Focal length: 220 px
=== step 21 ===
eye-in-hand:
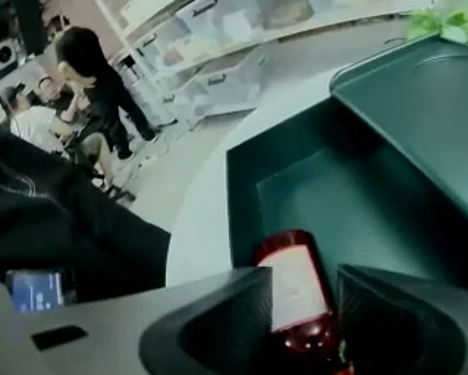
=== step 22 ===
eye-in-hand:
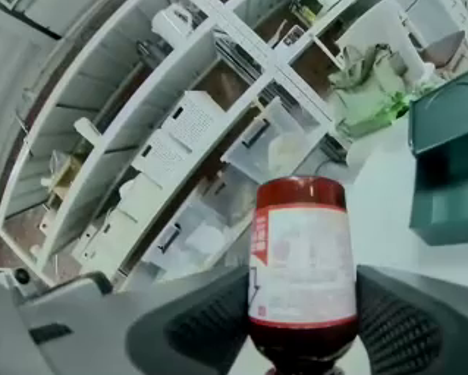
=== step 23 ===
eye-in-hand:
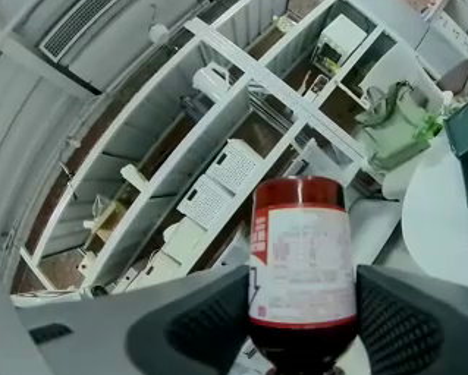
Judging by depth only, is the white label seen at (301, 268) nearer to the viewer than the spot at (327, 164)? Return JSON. {"answer": true}
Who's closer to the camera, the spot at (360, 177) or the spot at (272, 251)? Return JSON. {"answer": "spot at (272, 251)"}
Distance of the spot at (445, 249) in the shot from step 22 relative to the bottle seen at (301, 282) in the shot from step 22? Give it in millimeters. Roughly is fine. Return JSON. {"answer_mm": 234}
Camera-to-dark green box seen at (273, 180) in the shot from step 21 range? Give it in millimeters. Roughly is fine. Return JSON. {"answer_mm": 223}
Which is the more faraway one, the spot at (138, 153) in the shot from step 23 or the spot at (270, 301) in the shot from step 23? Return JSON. {"answer": "spot at (138, 153) in the shot from step 23"}
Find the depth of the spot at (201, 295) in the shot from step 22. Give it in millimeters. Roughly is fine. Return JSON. {"answer_mm": 82}
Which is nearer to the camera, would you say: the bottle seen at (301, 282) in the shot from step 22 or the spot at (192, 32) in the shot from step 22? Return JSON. {"answer": "bottle seen at (301, 282) in the shot from step 22"}
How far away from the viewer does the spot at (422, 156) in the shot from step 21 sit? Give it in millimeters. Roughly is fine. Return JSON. {"answer_mm": 88}
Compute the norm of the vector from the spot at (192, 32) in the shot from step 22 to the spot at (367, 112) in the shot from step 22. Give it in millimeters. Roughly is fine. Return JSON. {"answer_mm": 955}
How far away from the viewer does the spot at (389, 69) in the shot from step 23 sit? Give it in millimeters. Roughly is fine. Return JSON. {"answer_mm": 812}
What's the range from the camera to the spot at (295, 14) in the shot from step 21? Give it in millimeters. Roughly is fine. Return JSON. {"answer_mm": 819}
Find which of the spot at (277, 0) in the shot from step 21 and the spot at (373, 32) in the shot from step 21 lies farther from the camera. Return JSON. {"answer": "spot at (373, 32) in the shot from step 21"}
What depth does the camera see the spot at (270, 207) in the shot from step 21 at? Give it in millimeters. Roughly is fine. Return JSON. {"answer_mm": 208}
